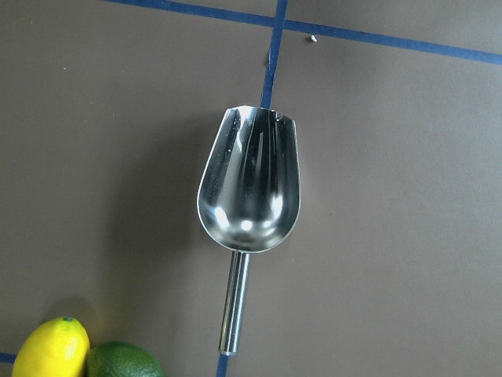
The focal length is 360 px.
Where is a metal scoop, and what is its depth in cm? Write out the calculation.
Location: (248, 196)
Edge pixels: (206, 230), (290, 230)
Apparent size = 290 - 206 = 84 px
True size ≈ 8.0 cm
Distance from the camera = focal length · true size / apparent size = 360 · 8.0 / 84 = 34.3 cm
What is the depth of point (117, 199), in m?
0.388
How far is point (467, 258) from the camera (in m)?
0.389
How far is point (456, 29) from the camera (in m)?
0.383
